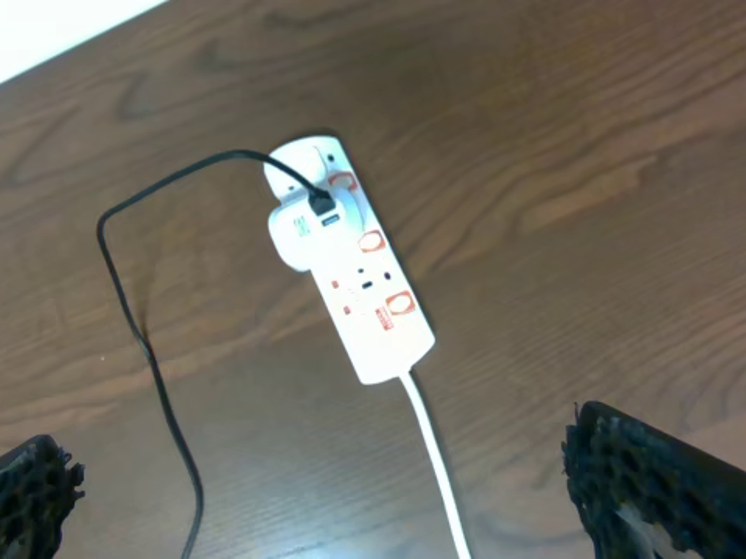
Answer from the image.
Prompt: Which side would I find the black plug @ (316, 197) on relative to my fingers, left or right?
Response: right

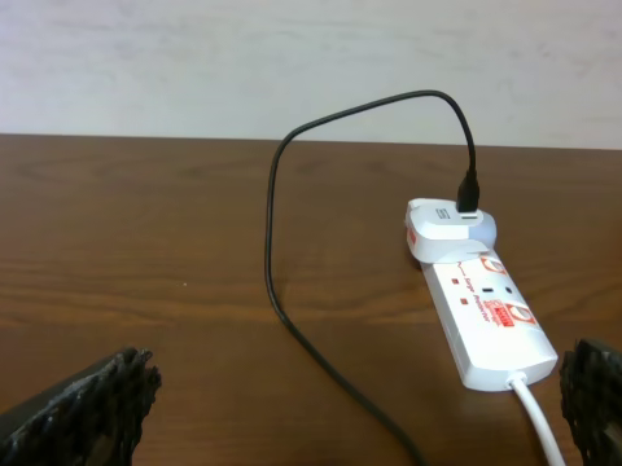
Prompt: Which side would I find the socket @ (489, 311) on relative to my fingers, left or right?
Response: right

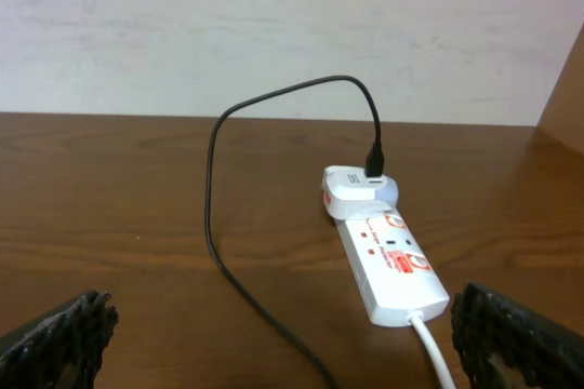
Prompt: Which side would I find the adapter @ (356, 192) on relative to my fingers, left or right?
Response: right

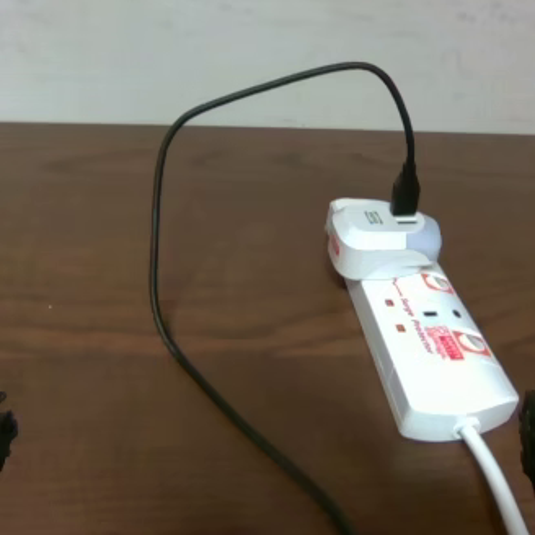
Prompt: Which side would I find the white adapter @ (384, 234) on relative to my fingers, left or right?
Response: right

